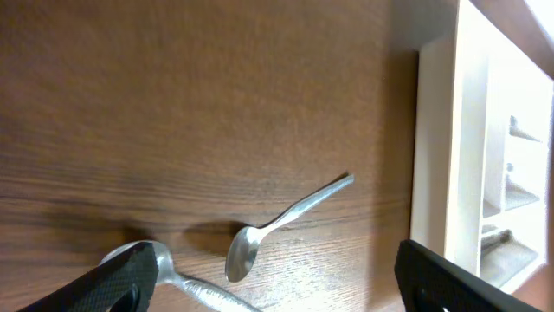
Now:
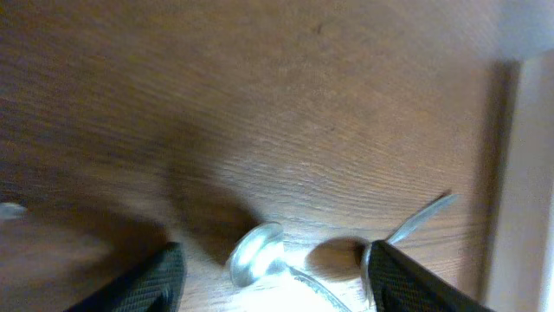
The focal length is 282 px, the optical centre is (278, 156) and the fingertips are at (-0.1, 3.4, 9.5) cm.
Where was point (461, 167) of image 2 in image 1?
[358, 152]
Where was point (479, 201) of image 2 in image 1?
[392, 181]
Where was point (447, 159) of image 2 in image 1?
[340, 145]
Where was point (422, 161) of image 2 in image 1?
[307, 149]
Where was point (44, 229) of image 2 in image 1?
out of view
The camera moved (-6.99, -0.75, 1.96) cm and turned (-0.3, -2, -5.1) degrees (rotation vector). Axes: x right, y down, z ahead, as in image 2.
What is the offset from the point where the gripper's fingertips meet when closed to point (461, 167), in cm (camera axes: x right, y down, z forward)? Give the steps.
In image 1: (358, 152)
Lens distortion: small
Without the rotation = (358, 152) rotated by (0.3, 2, 5.1) degrees = (369, 158)
Disparity in x = 369 − 461 = -92 px
Pixels from centre = 369 − 278 = 91 px
Depth = (focal length × move right − pixels from centre × move ahead) ÷ disparity = (282 × (-6.99) − 91 × 1.96) ÷ (-92) = (-1971.18 − 178.36) ÷ (-92) = -2149.54 ÷ (-92) = 23.4 cm
Right of the camera ≈ 15.4 cm
Down from the camera ≈ 0.9 cm
Offset = (right, down, depth) − fingertips = (15.4, 0.9, 23.4) − (-0.1, 3.4, 9.5) = (15.5, -2.5, 13.9) cm
If I closed now, would that point be between the fingertips? no
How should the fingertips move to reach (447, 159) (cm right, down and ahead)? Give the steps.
In image 1: (340, 145)
Lens distortion: small
Without the rotation = (340, 145) rotated by (0.3, 2, 5.1) degrees = (351, 149)
Disparity in x = 351 − 447 = -96 px
Pixels from centre = 351 − 278 = 73 px
Depth = (focal length × move right − pixels from centre × move ahead) ÷ disparity = (282 × (-6.99) − 73 × 1.96) ÷ (-96) = (-1971.18 − 143.08) ÷ (-96) = -2114.26 ÷ (-96) = 22.0 cm
Right of the camera ≈ 13.4 cm
Down from the camera ≈ 0.2 cm
Offset = (right, down, depth) − fingertips = (13.4, 0.2, 22.0) − (-0.1, 3.4, 9.5) = (13.5, -3.2, 12.5) cm
If I closed now, would that point be between the fingertips? no
